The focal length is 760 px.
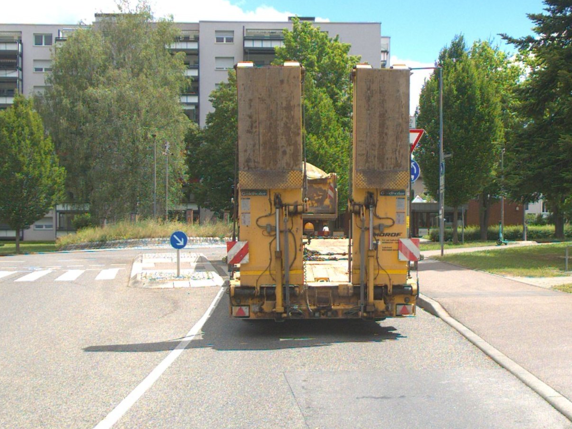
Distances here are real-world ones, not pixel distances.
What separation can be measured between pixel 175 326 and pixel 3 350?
8.59ft

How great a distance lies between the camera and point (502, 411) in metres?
6.22

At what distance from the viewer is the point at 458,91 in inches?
1487

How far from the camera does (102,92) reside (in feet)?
203

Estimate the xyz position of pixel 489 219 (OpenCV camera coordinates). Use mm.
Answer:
(19840, 470, 73915)

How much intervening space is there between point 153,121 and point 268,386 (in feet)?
187

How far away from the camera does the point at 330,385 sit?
282 inches

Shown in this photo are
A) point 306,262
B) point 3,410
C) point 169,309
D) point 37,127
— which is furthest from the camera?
point 37,127

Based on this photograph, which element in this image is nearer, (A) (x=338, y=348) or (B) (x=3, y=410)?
(B) (x=3, y=410)

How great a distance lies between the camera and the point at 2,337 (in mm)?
10239

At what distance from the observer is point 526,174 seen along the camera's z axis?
79.3 ft

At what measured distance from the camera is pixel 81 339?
994 centimetres

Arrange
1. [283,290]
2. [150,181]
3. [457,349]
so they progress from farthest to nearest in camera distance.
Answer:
1. [150,181]
2. [283,290]
3. [457,349]

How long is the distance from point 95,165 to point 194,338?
2077 inches

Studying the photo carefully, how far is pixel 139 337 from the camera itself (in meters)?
10.1

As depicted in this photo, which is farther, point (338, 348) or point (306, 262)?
point (306, 262)

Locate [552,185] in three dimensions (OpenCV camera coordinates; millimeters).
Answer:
(8917, -933, 25278)

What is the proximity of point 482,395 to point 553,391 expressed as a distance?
2.13 feet

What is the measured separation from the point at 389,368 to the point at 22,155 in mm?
48769

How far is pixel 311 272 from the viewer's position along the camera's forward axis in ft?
35.2

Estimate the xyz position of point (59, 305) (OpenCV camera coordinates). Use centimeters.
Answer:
(-413, 158, 1407)

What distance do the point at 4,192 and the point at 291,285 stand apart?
154 ft
